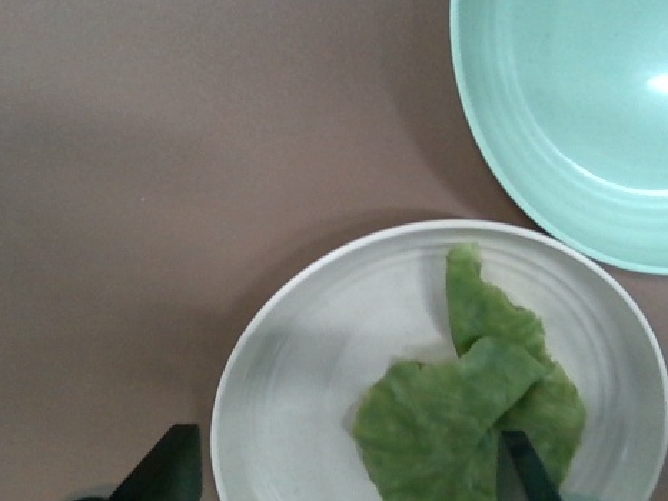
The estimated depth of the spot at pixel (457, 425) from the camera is 0.229 meters.
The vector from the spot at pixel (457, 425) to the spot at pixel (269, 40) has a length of 0.172 meters.
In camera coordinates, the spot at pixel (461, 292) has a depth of 0.222 meters.
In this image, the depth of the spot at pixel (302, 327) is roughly 0.233 meters.
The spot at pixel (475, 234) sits 0.212 meters from the camera.
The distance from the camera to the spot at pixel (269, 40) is 0.214 meters.
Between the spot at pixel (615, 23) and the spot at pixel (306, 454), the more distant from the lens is the spot at pixel (306, 454).
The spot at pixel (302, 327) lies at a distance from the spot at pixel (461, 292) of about 0.067 meters.
